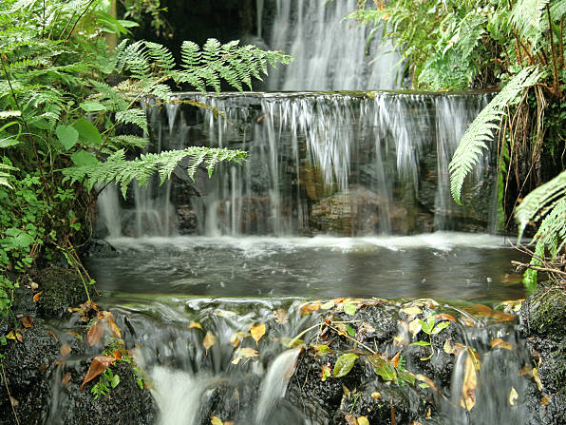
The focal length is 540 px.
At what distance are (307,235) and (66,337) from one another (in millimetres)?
3220

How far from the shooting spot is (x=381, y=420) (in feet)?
8.06

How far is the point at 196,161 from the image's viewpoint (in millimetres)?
2893

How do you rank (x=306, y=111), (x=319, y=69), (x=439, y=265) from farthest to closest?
(x=319, y=69) → (x=306, y=111) → (x=439, y=265)

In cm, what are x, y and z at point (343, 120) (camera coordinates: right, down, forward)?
(63, -96, 563)

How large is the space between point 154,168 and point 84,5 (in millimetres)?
1065

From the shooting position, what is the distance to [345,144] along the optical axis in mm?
5647

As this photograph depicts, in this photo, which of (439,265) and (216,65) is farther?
(439,265)

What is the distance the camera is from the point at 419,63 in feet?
23.0

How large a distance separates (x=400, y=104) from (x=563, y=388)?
361 centimetres

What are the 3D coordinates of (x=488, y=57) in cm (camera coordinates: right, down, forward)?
(222, -167, 582)

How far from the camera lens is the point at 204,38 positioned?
11136 mm

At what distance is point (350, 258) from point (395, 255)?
0.41 m

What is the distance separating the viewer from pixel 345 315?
2826 millimetres

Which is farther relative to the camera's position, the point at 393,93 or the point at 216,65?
the point at 393,93

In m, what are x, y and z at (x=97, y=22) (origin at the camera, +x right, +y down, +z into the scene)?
(-1.27, -1.30, 3.68)

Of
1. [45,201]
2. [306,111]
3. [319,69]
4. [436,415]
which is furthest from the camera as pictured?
[319,69]

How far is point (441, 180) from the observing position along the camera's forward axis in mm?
5563

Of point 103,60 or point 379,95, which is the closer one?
point 103,60

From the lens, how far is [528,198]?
1.62 metres

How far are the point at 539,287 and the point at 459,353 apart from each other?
2.33 feet

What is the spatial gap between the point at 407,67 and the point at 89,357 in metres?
6.16

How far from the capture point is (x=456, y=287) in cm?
357
